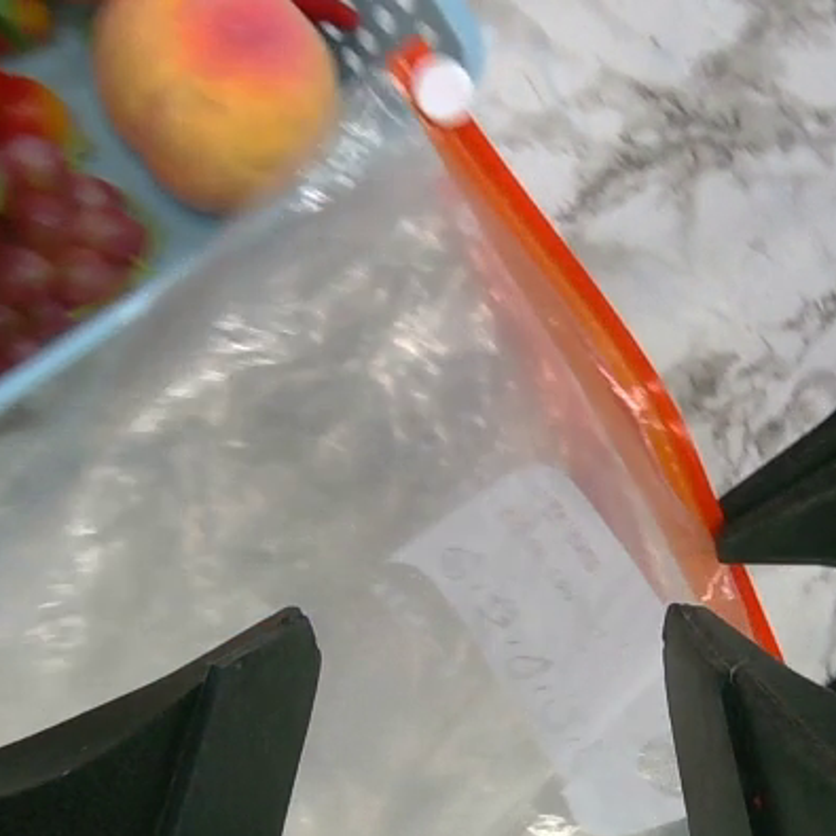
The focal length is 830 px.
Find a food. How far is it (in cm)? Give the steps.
Position in the image: (216, 89)
Opposite edges: (104, 106), (335, 106)
Size in the image = 335 − 104 = 231 px
True size ≈ 7.5 cm
Distance = focal length × true size ÷ size in the image = 830 × 7.5 ÷ 231 = 26.9 cm
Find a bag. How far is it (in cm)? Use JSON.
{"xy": [386, 422], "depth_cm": 36.3}
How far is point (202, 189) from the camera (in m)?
0.282
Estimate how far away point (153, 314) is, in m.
0.315
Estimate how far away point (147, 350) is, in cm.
31.4
